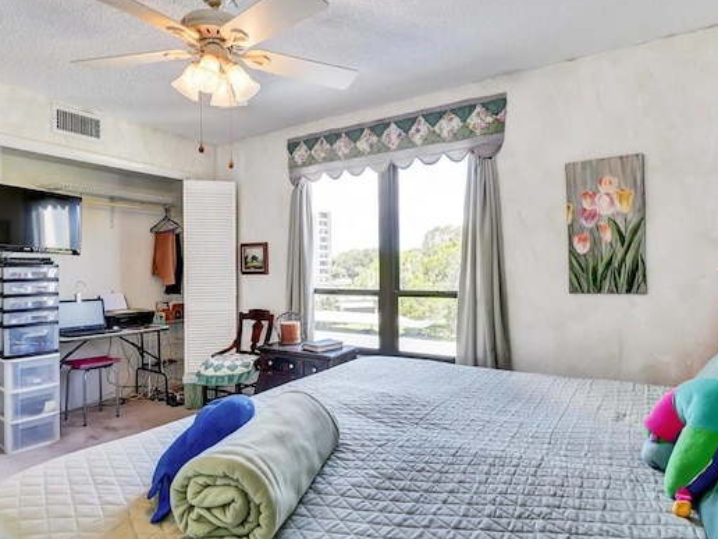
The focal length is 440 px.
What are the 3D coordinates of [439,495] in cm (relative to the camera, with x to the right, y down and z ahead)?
(20, 57, 114)

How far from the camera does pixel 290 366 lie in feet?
10.6

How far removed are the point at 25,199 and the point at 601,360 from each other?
164 inches

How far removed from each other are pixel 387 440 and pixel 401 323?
6.98 ft

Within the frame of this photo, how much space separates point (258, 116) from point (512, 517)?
349 cm

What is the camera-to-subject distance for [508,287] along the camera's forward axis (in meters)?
3.04

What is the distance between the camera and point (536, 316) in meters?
2.96

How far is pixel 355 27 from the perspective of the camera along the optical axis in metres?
2.36

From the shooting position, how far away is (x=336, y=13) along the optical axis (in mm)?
2224

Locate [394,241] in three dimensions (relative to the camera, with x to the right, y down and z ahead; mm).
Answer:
(282, -224, 3566)

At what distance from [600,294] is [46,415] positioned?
154 inches

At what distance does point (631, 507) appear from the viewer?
1080mm

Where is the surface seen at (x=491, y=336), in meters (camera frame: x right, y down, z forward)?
(0.89, 0.45, 3.00)

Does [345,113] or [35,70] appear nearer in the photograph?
[35,70]

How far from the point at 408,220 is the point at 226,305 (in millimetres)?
1942

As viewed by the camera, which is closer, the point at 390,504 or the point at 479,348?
the point at 390,504

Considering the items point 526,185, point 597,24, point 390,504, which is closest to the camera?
point 390,504

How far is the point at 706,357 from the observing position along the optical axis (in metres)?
2.47

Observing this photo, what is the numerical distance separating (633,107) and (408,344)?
217 centimetres

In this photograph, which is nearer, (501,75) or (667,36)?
(667,36)

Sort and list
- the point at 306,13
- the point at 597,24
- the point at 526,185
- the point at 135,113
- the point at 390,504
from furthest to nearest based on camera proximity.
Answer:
1. the point at 135,113
2. the point at 526,185
3. the point at 597,24
4. the point at 306,13
5. the point at 390,504

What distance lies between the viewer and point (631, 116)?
2.64 m

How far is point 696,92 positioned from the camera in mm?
2472
